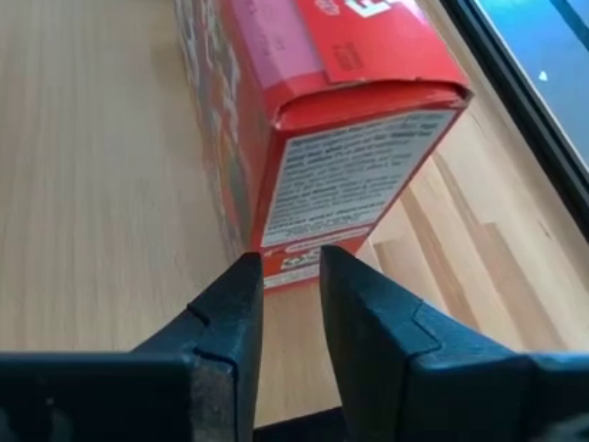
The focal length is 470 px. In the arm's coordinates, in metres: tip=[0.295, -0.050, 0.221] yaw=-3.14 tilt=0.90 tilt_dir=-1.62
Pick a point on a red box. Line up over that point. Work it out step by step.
Red box: pixel (313, 96)
Going straight down, the gripper lands at: (262, 345)
Gap right in the picture ≈ -0.002 m
Gap up in the picture ≈ 0.018 m
Picture right, in the arm's axes = (cos(yaw), sin(yaw)) = (cos(-3.14), sin(-3.14)) = (-1.000, -0.002)
Picture up, in the arm's axes = (-sin(yaw), cos(yaw)) = (0.002, -1.000)
Move = gap right × picture right + gap up × picture up = -0.002 × (-1.000, -0.002) + 0.018 × (0.002, -1.000) = (0.002, -0.018) m
New position = tip + move = (0.295, -0.050) + (0.002, -0.018) = (0.297, -0.068) m
Distance to move = √(0.002² + (-0.018)²) = 0.018 m
Already lined up (within 0.02 m)? 0.018 < 0.02, so yes
